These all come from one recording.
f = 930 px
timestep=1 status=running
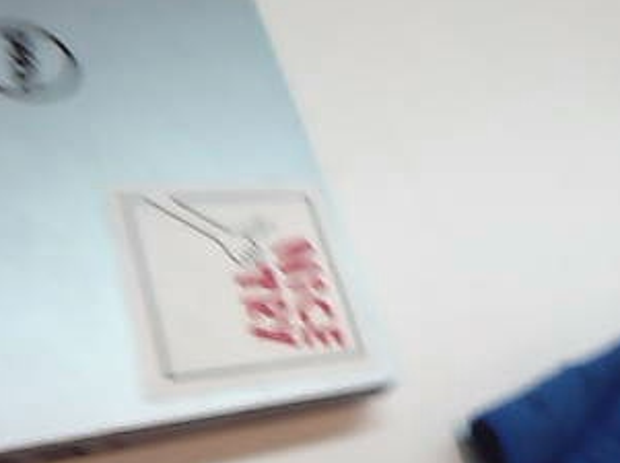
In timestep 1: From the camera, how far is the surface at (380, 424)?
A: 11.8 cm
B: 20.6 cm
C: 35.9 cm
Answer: C
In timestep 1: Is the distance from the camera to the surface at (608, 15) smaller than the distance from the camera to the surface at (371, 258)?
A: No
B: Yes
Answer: A
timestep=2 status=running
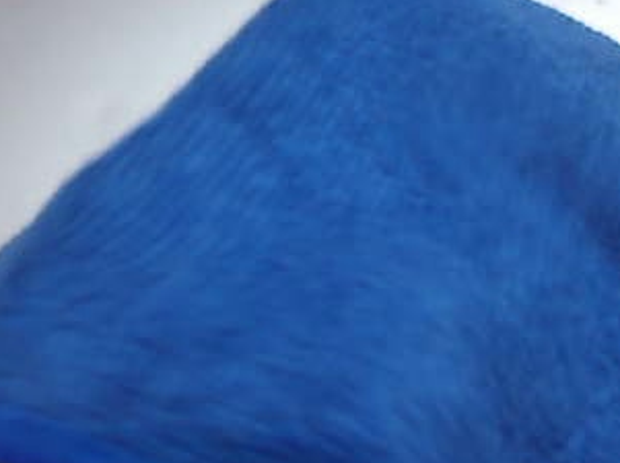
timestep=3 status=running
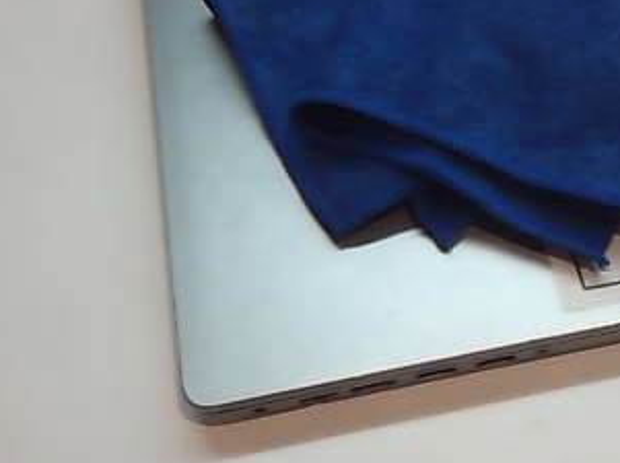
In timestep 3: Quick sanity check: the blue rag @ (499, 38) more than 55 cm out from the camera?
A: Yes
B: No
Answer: B
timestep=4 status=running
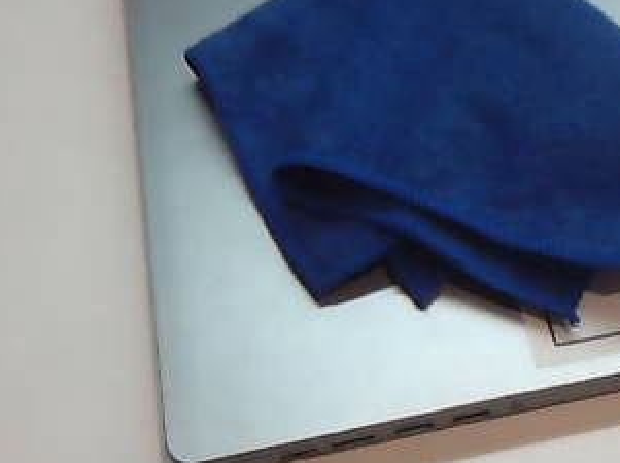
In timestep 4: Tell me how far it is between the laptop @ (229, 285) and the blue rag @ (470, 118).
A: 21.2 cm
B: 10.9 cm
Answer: B
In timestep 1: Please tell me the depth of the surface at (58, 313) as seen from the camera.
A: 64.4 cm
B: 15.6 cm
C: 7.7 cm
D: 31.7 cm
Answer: D
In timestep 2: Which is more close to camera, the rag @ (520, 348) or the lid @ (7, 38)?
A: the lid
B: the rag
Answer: B
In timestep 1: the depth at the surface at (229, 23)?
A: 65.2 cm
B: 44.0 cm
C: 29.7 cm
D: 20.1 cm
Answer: B
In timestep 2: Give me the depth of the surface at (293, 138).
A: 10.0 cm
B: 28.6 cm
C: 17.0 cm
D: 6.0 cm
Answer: C
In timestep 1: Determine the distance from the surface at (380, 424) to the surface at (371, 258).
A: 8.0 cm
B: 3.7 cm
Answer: A
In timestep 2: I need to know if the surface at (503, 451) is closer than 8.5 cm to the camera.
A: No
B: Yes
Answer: A
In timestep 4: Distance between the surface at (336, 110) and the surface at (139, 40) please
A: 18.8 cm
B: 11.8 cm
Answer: B
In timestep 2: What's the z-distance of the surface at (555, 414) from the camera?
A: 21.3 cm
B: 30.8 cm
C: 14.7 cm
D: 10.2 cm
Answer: C
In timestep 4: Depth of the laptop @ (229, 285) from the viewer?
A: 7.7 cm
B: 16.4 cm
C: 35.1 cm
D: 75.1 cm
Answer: C
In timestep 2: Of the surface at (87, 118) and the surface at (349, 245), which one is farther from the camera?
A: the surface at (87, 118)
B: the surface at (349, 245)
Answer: A
